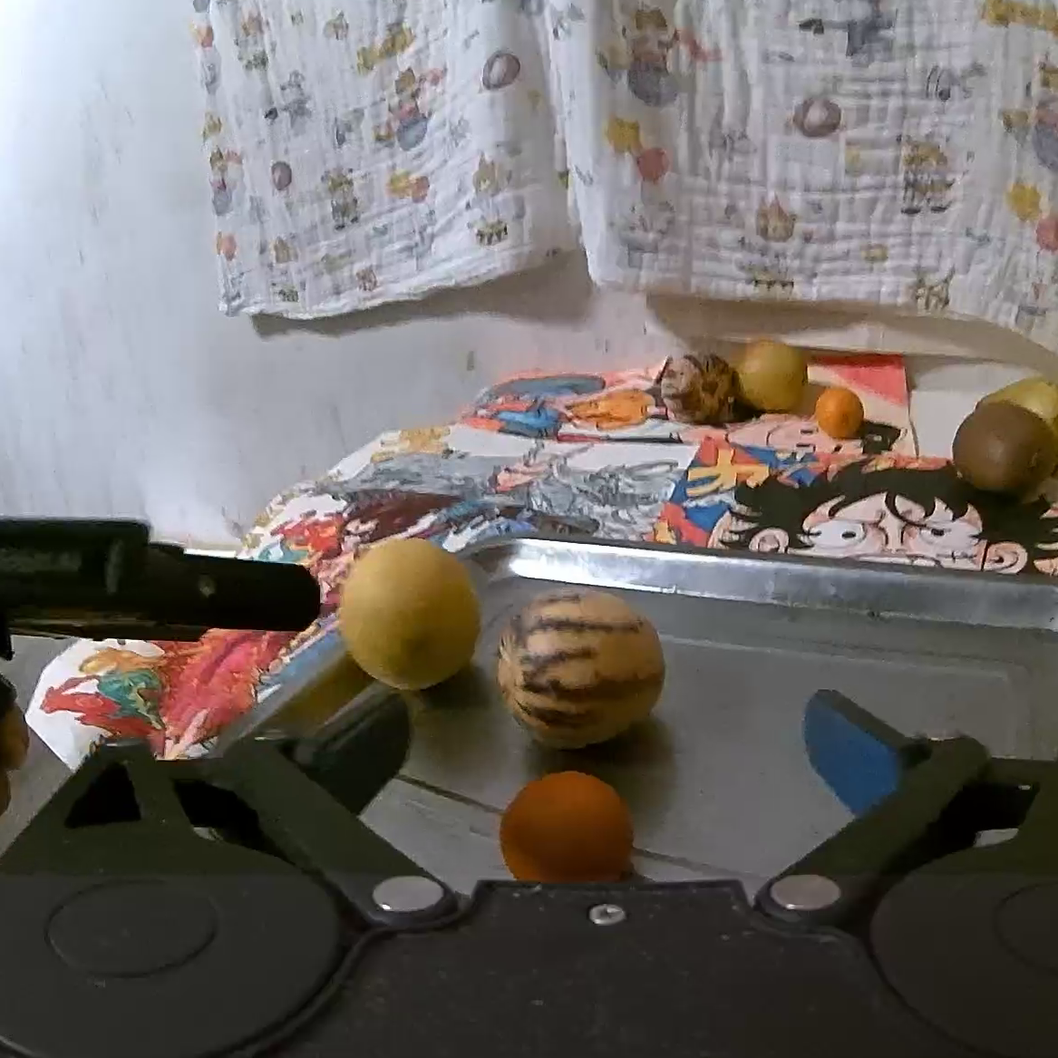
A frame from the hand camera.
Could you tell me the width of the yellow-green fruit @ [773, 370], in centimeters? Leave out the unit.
5.1
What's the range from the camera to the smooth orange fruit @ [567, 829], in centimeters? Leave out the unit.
15.1
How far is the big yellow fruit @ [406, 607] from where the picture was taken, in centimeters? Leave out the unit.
22.4
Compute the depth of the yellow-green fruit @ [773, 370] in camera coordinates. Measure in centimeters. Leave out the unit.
46.9
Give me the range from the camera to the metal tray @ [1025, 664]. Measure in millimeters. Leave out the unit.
210
